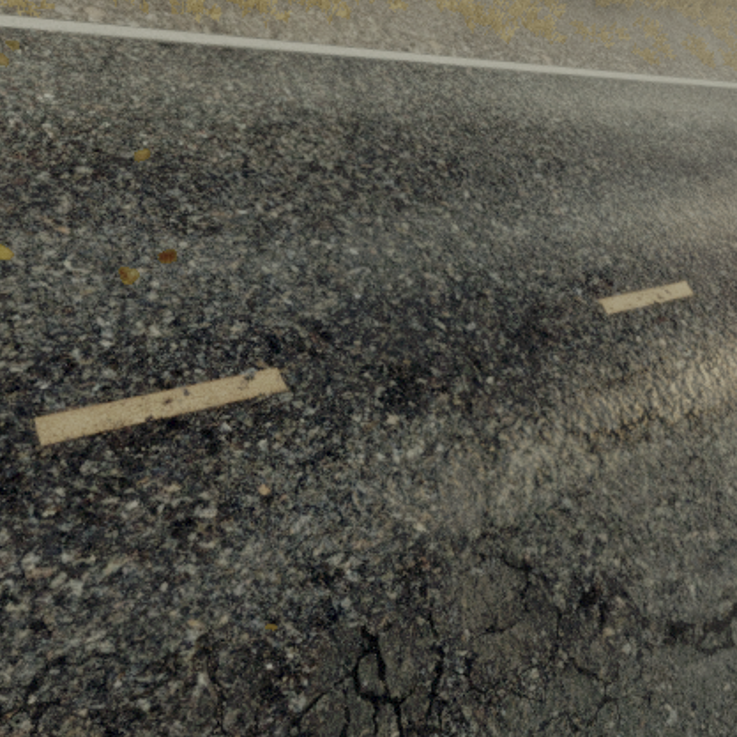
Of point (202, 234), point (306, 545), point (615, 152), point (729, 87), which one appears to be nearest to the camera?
point (306, 545)

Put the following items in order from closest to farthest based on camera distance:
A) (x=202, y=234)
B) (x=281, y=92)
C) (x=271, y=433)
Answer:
(x=271, y=433) < (x=202, y=234) < (x=281, y=92)

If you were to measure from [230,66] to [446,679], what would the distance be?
5.44 meters

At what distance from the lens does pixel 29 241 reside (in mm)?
3677

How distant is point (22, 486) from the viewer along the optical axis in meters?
2.91

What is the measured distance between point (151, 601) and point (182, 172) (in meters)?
3.21

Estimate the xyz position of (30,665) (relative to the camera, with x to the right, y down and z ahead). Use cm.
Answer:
(-162, 143, 254)

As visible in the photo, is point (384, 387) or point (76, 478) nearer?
point (76, 478)

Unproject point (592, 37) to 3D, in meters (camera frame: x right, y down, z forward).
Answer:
(3.51, -5.15, 9.59)

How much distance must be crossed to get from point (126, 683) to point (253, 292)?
8.58ft

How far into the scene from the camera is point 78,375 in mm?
3336

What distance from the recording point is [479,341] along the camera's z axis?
4788 millimetres

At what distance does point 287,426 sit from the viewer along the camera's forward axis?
3.70 m

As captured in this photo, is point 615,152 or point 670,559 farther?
point 615,152

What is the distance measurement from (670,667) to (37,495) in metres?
4.38

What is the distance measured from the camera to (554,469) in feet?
14.5

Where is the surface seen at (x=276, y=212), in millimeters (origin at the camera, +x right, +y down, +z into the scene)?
(-748, -1221, 4653)

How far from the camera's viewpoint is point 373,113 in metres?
5.92

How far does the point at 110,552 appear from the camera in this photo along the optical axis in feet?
9.57

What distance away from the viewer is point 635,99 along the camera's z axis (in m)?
8.58

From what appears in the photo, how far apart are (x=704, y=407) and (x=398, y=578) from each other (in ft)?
12.5

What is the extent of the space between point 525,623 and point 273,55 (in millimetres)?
5585
